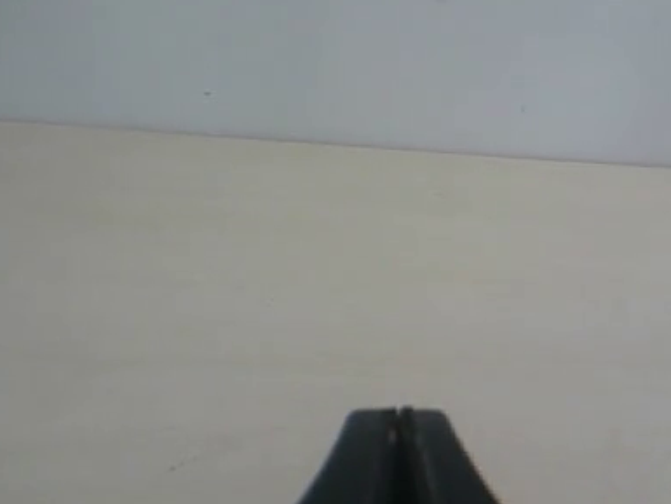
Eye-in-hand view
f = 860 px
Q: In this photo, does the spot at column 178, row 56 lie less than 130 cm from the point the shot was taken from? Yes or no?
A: Yes
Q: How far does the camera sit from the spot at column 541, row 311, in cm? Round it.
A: 50
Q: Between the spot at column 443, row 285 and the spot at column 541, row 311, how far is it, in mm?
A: 61
